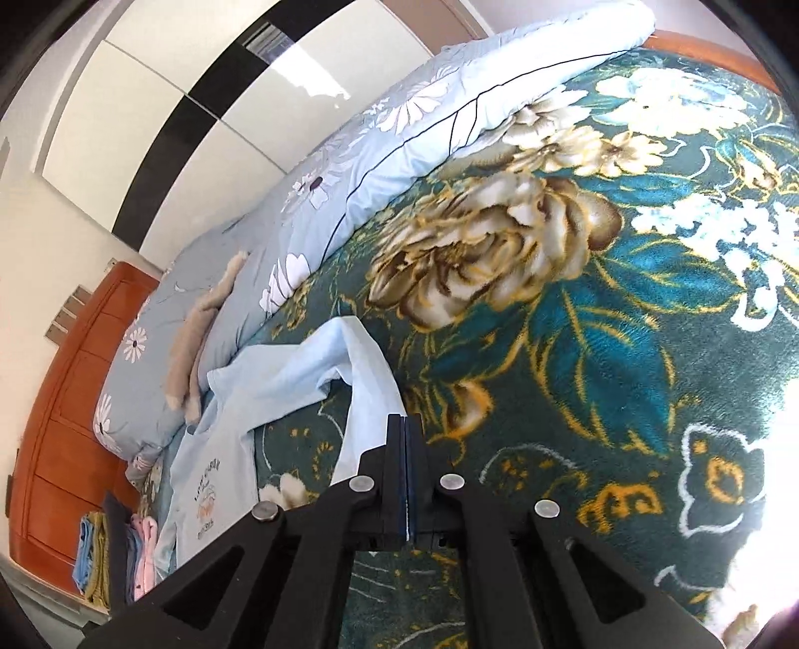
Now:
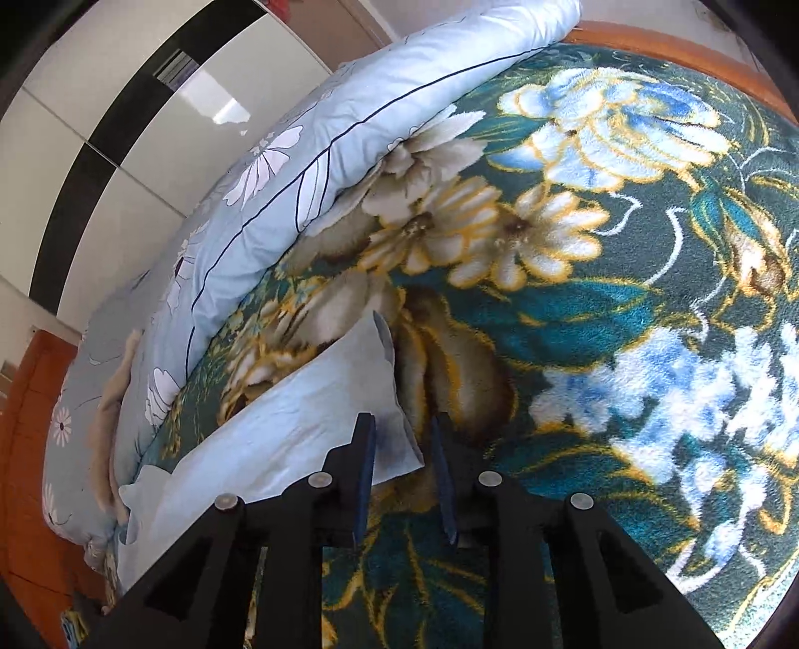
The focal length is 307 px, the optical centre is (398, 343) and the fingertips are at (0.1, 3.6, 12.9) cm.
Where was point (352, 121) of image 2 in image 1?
[493, 83]
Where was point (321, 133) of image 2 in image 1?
[469, 88]
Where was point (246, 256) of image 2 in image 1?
[406, 164]
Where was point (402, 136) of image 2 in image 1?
[527, 101]
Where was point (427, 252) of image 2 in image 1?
[558, 161]
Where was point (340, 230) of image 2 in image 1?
[487, 153]
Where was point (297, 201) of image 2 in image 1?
[451, 131]
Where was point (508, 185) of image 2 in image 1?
[607, 131]
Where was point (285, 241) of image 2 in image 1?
[438, 158]
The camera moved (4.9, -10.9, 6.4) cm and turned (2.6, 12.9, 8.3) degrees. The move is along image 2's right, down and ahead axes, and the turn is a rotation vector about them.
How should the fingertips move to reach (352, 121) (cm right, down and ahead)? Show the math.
Same point in image 1: (493, 83)
Lens distortion: too large to triangulate
Depth by eye ≈ 21.7 cm
Right of the camera ≈ -4.0 cm
Down from the camera ≈ -19.6 cm
From the fingertips = (right, down, depth) - fingertips = (-4.0, -19.6, 21.7) - (0.1, 3.6, 12.9) = (-4.1, -23.2, 8.8) cm
Would closing now pinch that exact spot? no
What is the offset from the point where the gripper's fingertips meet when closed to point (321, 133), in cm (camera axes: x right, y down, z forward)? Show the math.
Same point in image 1: (469, 88)
Lens distortion: too large to triangulate
Depth by eye ≈ 22.3 cm
Right of the camera ≈ -6.9 cm
Down from the camera ≈ -19.0 cm
From the fingertips = (right, down, depth) - fingertips = (-6.9, -19.0, 22.3) - (0.1, 3.6, 12.9) = (-7.0, -22.6, 9.4) cm
Would closing now pinch that exact spot? no
